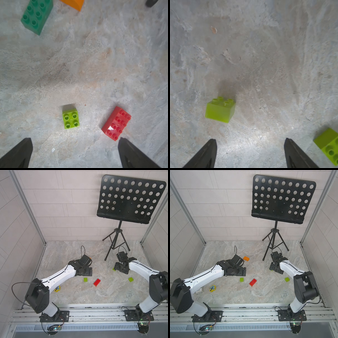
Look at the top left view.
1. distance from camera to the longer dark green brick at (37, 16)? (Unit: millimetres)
161 millimetres
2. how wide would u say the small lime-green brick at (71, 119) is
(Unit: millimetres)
31 millimetres
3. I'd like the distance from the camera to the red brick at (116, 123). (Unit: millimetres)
200 millimetres
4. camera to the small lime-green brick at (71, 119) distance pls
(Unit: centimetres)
18.5 centimetres
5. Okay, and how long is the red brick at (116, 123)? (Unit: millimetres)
60 millimetres
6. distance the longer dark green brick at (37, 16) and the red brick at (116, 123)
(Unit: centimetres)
24.4 centimetres
